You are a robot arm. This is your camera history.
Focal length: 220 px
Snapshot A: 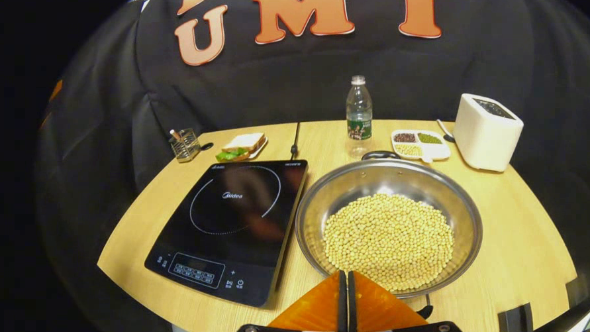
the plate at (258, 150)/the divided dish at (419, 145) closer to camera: the divided dish
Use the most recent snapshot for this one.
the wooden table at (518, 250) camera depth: 16.6 centimetres
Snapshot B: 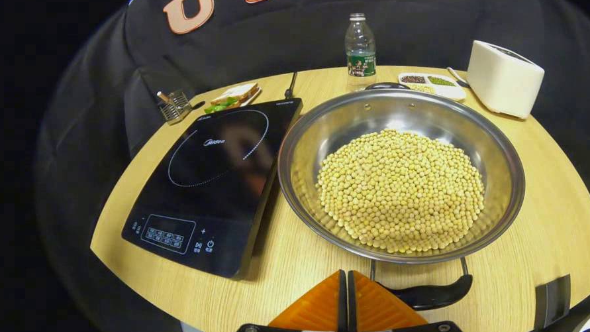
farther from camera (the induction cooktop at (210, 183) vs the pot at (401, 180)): the induction cooktop
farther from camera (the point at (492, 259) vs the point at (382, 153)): the point at (382, 153)
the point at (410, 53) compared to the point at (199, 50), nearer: the point at (410, 53)
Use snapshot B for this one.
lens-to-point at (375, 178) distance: 22.5 centimetres
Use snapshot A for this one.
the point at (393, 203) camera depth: 31.6 centimetres
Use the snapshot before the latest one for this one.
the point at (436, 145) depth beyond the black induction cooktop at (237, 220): 15.2 centimetres
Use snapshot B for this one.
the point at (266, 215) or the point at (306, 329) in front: the point at (306, 329)
